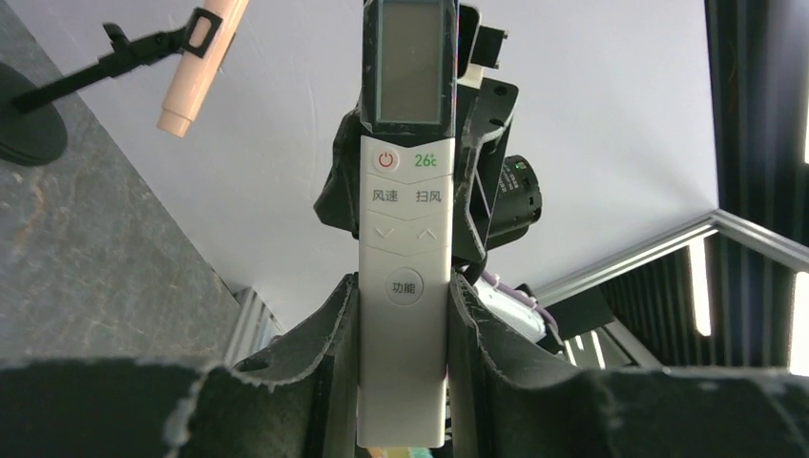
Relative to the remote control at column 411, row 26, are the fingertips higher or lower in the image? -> lower
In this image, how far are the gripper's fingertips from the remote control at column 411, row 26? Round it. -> about 8 centimeters
